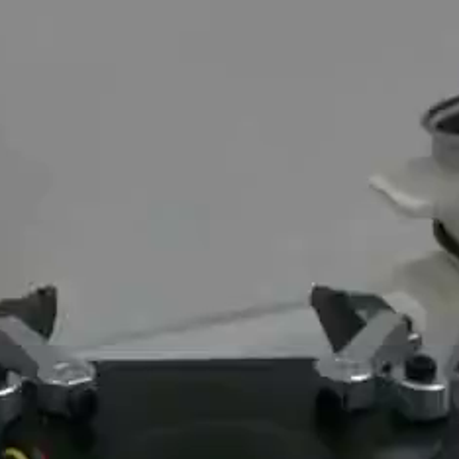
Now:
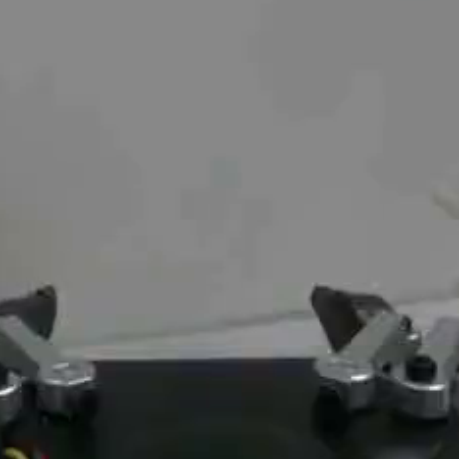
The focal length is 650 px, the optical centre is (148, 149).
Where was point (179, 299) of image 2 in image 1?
[136, 303]
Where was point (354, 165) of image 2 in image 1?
[303, 161]
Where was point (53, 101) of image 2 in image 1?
[0, 108]
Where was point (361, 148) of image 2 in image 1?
[310, 143]
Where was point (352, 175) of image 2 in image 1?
[302, 171]
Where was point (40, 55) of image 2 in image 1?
out of view
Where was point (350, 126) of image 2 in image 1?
[297, 122]
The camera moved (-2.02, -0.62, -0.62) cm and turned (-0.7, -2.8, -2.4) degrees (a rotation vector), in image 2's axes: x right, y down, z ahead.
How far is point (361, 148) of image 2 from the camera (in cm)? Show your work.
Same point in image 1: (310, 143)
Lens distortion: small
Without the rotation = (310, 143) rotated by (0.7, 2.8, 2.4) degrees = (344, 142)
Shift in x = 344 - 361 = -17 px
Pixels from centre = 344 - 148 = 196 px
Depth = (focal length * move right - pixels from centre * move ahead) / shift = (650 * (-2.02) - 196 * (-0.62)) / (-17) = (-1313 - (-121.52)) / (-17) = -1191.48 / (-17) = 70.1 cm
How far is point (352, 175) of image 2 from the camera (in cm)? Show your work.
Same point in image 1: (302, 171)
Lens distortion: small
Without the rotation = (302, 171) rotated by (0.7, 2.8, 2.4) degrees = (335, 170)
Shift in x = 335 - 352 = -17 px
Pixels from centre = 335 - 148 = 187 px
Depth = (focal length * move right - pixels from centre * move ahead) / shift = (650 * (-2.02) - 187 * (-0.62)) / (-17) = (-1313 - (-115.94)) / (-17) = -1197.06 / (-17) = 70.4 cm
